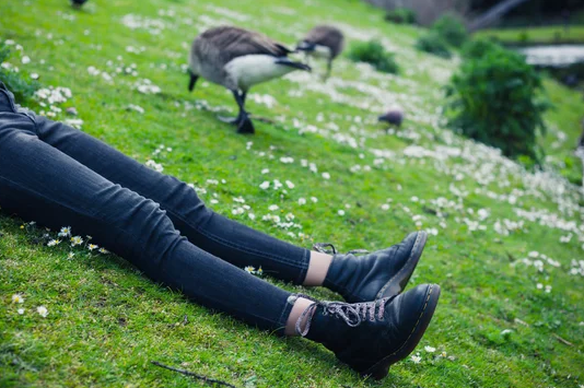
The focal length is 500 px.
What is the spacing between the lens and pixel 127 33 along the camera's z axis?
12.0m

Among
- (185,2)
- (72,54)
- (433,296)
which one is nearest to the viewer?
(433,296)

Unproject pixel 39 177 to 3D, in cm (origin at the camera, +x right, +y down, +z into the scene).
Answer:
(-175, -11, 345)

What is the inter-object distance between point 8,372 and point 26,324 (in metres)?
0.44

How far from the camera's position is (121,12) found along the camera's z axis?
46.4 feet

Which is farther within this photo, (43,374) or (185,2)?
(185,2)

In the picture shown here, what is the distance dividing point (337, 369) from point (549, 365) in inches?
98.8

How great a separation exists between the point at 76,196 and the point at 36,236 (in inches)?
28.1

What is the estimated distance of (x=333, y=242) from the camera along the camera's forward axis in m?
5.72

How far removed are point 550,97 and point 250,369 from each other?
2116 centimetres

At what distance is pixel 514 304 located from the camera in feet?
19.1

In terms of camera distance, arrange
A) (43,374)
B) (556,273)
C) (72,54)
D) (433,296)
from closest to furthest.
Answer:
1. (43,374)
2. (433,296)
3. (556,273)
4. (72,54)

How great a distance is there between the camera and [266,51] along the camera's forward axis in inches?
266

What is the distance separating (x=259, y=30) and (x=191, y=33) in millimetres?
4216

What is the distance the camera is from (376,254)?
14.0 ft

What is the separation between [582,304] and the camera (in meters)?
6.23

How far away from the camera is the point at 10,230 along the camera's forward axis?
3831mm

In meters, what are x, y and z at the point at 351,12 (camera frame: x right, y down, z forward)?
(3.79, -11.54, 31.38)

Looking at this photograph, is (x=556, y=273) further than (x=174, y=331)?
Yes

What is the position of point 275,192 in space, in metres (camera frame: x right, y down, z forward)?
(-0.21, -0.01, 6.29)

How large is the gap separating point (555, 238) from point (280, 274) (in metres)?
5.88

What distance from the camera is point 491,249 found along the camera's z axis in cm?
697

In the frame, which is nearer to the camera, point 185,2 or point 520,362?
point 520,362
